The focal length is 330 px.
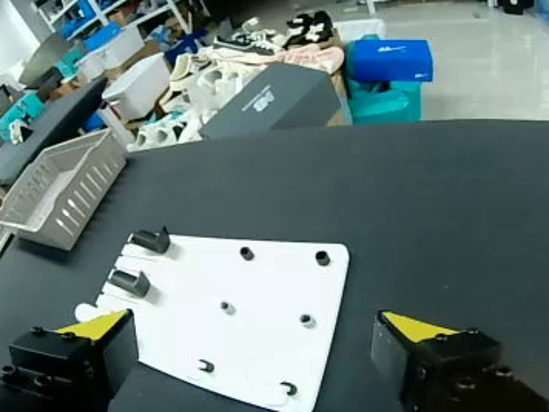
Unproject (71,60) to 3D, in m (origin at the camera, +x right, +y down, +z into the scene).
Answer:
(-2.218, -1.596, 2.815)

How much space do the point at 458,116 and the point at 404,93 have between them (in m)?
0.467

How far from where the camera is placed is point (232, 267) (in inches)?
12.95

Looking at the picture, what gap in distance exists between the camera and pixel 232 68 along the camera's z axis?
104.1 centimetres

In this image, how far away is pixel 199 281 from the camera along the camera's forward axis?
1.092 ft

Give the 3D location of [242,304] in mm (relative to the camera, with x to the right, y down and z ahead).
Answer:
(-29, 94, 297)

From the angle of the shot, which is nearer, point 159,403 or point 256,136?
point 159,403

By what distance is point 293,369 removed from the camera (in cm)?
24.1

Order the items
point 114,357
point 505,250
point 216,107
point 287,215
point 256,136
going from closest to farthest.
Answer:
point 114,357
point 505,250
point 287,215
point 256,136
point 216,107

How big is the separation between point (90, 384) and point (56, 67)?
4.135m

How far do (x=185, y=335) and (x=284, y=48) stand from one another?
1141mm

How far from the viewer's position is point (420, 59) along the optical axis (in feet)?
3.491

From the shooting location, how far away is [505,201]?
0.264 metres

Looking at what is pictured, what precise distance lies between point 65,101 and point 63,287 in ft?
4.824

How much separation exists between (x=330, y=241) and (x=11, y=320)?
1.891 feet

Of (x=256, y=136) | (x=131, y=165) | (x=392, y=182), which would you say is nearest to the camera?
(x=392, y=182)

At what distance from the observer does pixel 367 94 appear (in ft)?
3.988

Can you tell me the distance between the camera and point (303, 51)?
3.428 feet

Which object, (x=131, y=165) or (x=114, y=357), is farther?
(x=131, y=165)

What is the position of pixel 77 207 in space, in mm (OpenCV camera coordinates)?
(-343, 5, 496)

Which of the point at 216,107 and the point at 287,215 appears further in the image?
the point at 216,107

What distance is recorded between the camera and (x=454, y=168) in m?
0.312

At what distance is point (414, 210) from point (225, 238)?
20.9 centimetres
